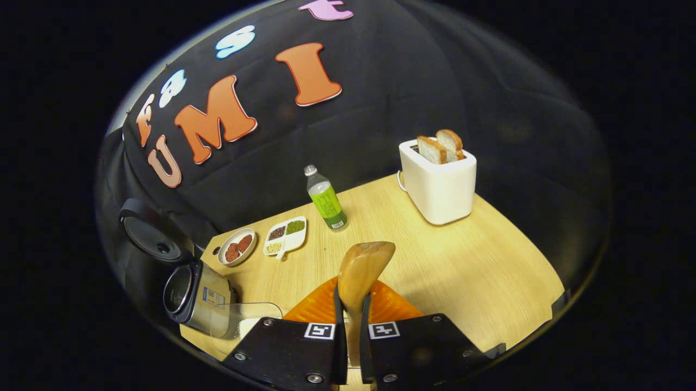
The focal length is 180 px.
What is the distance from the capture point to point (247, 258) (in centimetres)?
49.8

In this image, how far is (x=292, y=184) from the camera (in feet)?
2.219

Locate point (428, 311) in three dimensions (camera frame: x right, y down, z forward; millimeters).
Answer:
(126, 204, 201)

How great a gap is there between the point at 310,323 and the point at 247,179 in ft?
2.367

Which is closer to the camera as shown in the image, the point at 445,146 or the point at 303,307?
the point at 303,307

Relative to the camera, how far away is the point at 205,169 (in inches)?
22.90

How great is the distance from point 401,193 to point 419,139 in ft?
0.712

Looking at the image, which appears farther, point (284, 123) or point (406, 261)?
point (284, 123)

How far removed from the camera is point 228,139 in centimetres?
52.8

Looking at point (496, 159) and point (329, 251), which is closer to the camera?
point (329, 251)

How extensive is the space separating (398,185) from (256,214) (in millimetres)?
644

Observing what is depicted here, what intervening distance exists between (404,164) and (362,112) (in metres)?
0.287

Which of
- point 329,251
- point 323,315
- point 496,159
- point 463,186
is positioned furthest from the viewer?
point 496,159

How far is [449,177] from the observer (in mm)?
278

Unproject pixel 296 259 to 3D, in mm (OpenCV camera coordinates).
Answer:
(-144, 183, 425)

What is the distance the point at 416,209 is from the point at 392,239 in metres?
0.123

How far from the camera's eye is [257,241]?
1.890 feet

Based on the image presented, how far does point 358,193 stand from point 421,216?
0.277 m

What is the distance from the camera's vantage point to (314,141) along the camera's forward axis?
58.9cm

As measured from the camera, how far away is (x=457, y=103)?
1.713ft

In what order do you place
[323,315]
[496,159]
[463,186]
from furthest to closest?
[496,159] → [463,186] → [323,315]

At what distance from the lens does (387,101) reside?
52.8 centimetres

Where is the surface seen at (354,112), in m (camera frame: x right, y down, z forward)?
(0.017, -0.348, 0.544)
